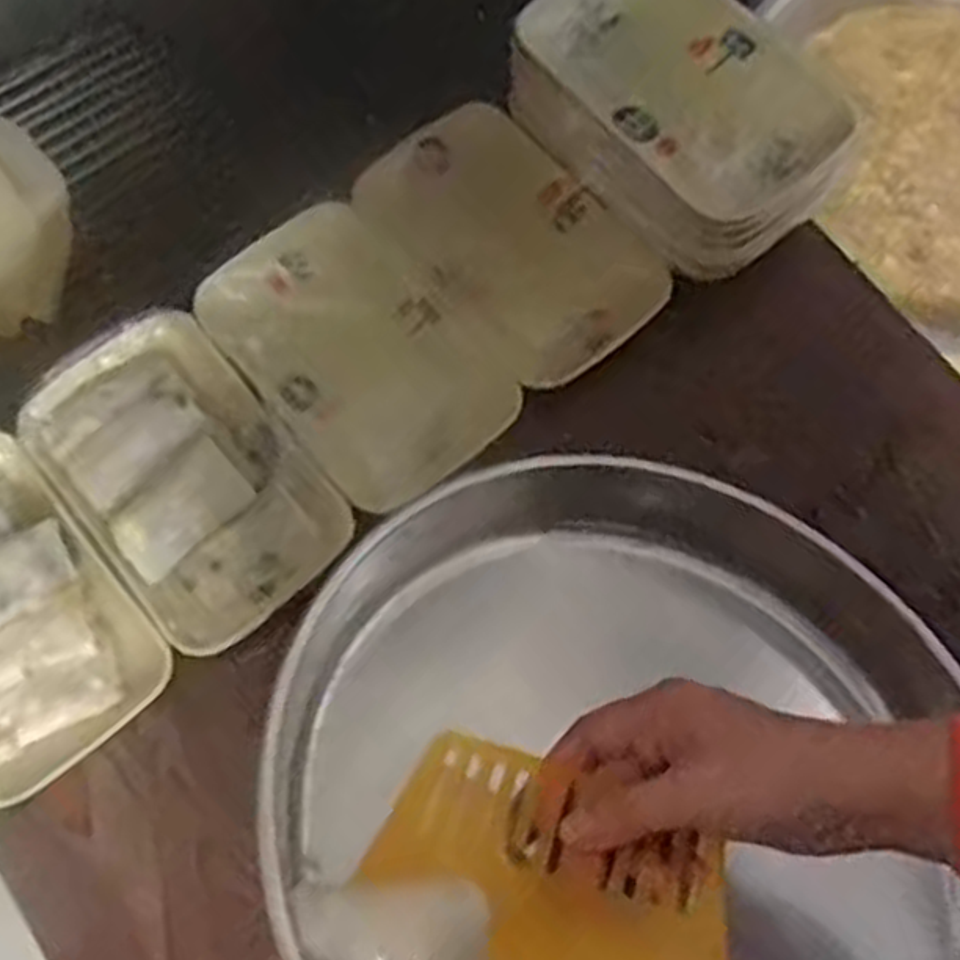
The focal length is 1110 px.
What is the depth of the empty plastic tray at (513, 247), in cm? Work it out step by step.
Endpoints: (415, 132), (620, 348)
True span ≈ 18.3 cm
Span in pixels = √((620 − 415)² + (348 − 132)²) = 298 px
Distance = focal length × true span ÷ span in pixels = 1110 × 18.3 ÷ 298 = 68.2 cm
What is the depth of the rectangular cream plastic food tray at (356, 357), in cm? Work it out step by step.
Endpoints: (262, 237), (460, 469)
True span ≈ 18.1 cm
Span in pixels = √((460 − 262)² + (469 − 237)²) = 305 px
Distance = focal length × true span ÷ span in pixels = 1110 × 18.1 ÷ 305 = 65.9 cm
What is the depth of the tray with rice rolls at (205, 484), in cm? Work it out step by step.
Endpoints: (77, 349), (282, 608)
True span ≈ 18.4 cm
Span in pixels = √((282 − 77)² + (608 − 349)²) = 330 px
Distance = focal length × true span ÷ span in pixels = 1110 × 18.4 ÷ 330 = 61.9 cm
